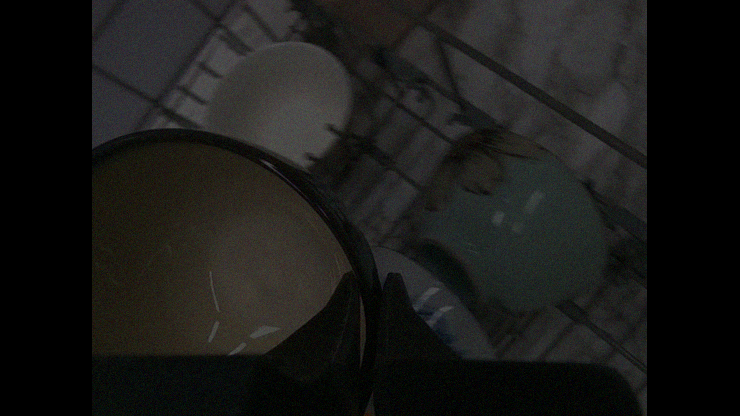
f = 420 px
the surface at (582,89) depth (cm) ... 34.1
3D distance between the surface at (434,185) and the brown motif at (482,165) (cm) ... 3.4
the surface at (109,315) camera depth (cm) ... 15.8
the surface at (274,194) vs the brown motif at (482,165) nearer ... surface at (274,194)
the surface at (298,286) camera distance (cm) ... 16.3
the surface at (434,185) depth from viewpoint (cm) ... 24.4
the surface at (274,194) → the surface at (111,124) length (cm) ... 29.4
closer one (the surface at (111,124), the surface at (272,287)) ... surface at (272,287)
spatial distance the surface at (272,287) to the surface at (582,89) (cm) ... 30.4
